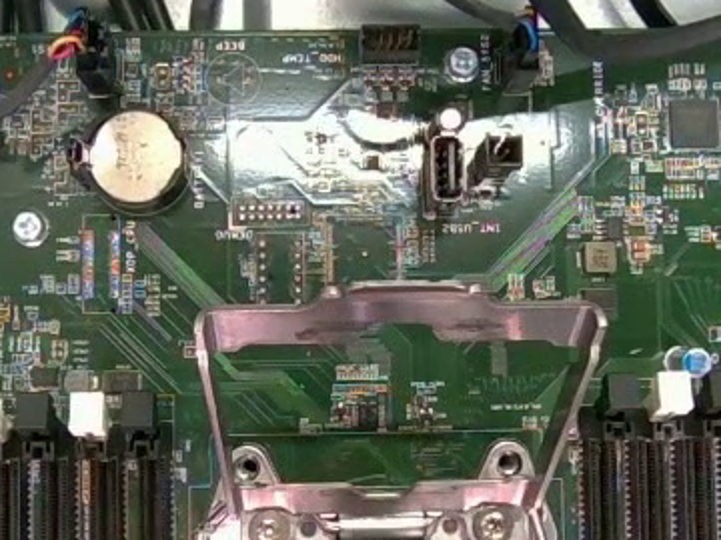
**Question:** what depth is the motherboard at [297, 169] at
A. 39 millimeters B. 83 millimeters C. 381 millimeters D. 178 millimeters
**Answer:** D. 178 millimeters

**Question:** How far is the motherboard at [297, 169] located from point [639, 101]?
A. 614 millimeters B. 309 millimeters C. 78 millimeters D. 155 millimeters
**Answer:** C. 78 millimeters

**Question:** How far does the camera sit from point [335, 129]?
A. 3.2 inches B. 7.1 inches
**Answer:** B. 7.1 inches

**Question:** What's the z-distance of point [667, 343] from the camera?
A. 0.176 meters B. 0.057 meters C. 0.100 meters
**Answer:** A. 0.176 meters

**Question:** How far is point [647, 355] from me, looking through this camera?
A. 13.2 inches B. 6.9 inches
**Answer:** B. 6.9 inches

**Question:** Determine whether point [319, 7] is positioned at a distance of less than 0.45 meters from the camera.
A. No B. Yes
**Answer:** B. Yes

